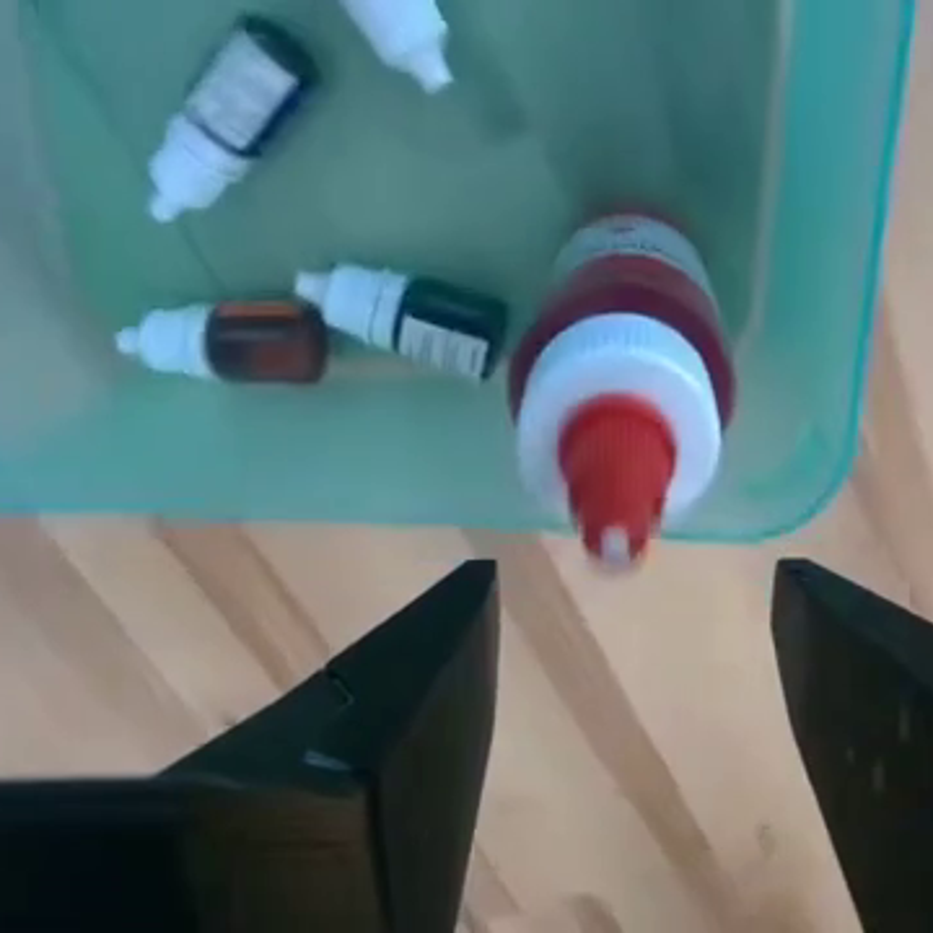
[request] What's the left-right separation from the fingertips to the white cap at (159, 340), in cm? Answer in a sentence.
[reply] The lateral move that lines the hand up with the white cap at (159, 340) is 10.9 cm left.
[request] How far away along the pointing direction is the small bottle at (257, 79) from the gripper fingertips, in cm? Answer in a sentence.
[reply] Counting only the direction the gripper points, the small bottle at (257, 79) is ahead of the jaw tips by 8.9 cm.
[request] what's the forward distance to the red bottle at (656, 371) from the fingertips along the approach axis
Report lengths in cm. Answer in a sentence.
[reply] To be level with the red bottle at (656, 371), the gripper must still advance 2.0 cm.
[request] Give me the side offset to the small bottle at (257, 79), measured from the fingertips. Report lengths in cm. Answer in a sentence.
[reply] Lining my fingers up with the small bottle at (257, 79) takes a sideways move of 7.4 cm left.
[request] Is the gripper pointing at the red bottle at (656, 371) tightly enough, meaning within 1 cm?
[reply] No
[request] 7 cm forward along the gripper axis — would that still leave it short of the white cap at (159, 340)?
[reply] Yes
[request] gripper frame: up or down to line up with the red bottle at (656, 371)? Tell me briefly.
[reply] Move up.
